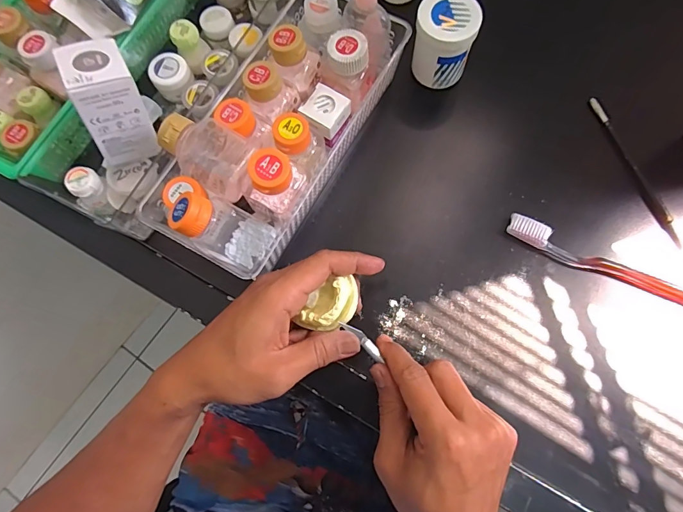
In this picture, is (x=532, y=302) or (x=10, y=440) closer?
(x=532, y=302)

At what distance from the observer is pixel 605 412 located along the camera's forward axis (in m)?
0.319

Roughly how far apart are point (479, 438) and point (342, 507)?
10.17 inches

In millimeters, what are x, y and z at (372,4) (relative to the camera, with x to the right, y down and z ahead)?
(26, -206, 337)

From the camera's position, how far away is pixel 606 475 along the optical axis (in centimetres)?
30.7

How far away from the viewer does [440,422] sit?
25.1cm

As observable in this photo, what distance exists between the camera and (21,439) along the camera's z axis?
2.603ft

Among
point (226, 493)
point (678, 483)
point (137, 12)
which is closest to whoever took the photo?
point (678, 483)

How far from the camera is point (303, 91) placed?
0.373 meters

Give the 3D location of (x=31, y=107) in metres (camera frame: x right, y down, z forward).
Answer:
(-0.277, -0.133, 0.377)

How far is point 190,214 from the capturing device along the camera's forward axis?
280 millimetres

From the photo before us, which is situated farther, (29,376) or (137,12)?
(29,376)

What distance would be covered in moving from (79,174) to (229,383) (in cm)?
22.6

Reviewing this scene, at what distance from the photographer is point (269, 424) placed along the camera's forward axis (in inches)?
17.56

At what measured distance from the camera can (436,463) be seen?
0.805ft

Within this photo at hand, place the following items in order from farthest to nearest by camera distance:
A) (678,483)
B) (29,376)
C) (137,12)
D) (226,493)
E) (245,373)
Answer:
(29,376), (226,493), (137,12), (678,483), (245,373)

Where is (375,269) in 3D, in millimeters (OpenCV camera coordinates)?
(28, 11, 321)

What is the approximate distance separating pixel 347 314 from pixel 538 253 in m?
0.187

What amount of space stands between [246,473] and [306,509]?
73 mm

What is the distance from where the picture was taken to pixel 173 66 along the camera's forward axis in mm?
398

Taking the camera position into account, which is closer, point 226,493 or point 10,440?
point 226,493

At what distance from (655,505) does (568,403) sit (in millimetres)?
93

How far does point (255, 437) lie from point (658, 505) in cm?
36.5
